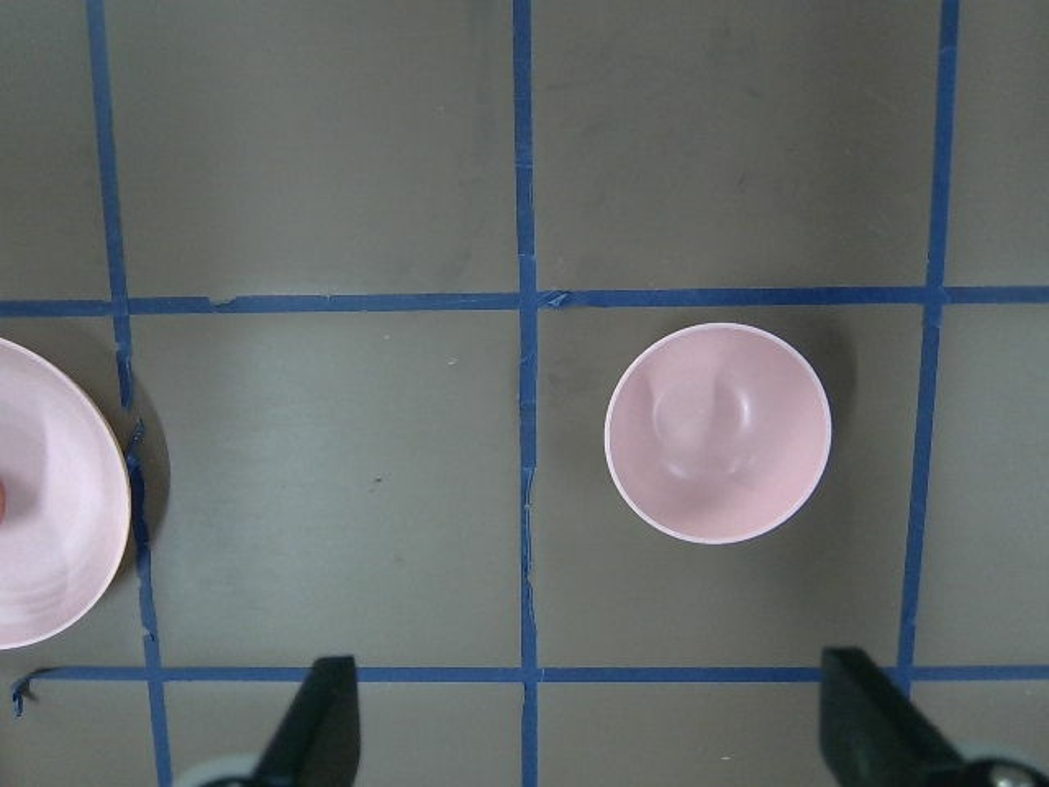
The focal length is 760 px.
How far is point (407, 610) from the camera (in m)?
0.48
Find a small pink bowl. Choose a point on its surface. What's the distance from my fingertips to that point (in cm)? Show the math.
Where the fingertips would meet: pixel (584, 670), depth ≈ 16.0 cm
Small pink bowl: pixel (718, 410), depth ≈ 44.8 cm
Ahead = object depth - fingertip depth = 44.8 - 16.0 = 28.8 cm
Right of the fingertips ≈ 10.1 cm
Down from the fingertips ≈ -4.9 cm
Total distance = sqrt(ahead^2 + right^2 + down^2) = sqrt(28.8^2 + 10.1^2 + (-4.9)^2) = 30.9 cm
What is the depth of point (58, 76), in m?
0.43
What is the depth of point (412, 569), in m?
0.47
